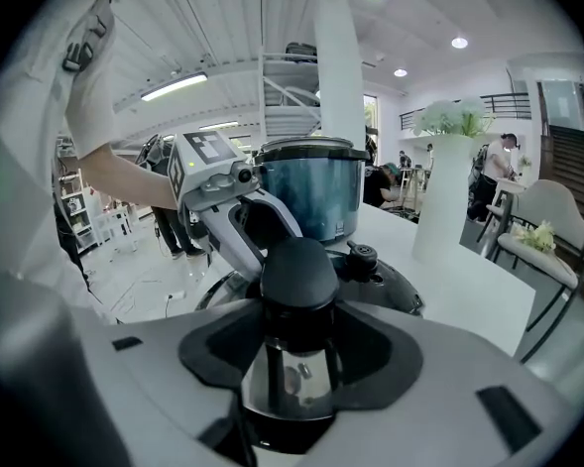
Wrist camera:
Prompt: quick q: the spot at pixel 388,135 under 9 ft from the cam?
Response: Nope

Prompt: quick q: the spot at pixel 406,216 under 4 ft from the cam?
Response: Nope

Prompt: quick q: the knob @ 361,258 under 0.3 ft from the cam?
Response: Nope

